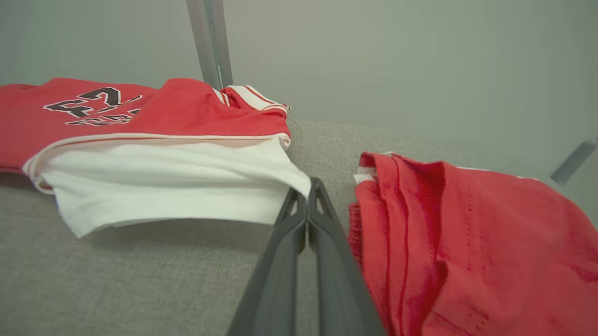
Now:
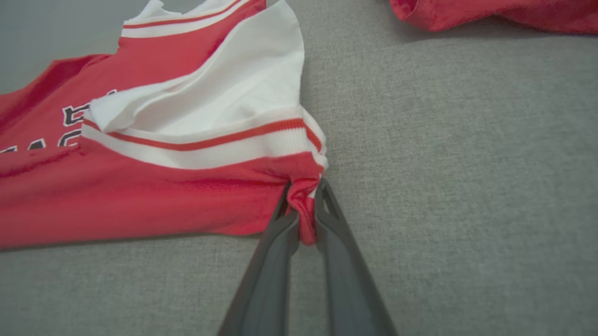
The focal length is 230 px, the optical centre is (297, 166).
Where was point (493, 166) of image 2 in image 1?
out of view
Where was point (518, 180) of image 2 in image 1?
out of view
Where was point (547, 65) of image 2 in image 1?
out of view
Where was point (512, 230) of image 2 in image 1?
out of view
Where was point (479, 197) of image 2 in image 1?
out of view
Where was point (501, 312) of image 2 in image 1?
out of view
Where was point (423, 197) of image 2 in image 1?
out of view
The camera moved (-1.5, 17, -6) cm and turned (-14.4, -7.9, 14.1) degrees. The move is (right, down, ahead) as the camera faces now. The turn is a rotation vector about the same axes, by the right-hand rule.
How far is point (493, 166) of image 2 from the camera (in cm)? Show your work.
Same point in image 1: out of view, so can't triangulate
Estimated depth ~ 10.5 cm
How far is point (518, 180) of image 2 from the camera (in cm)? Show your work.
Same point in image 1: out of view, so can't triangulate
Estimated depth ~ 10.0 cm
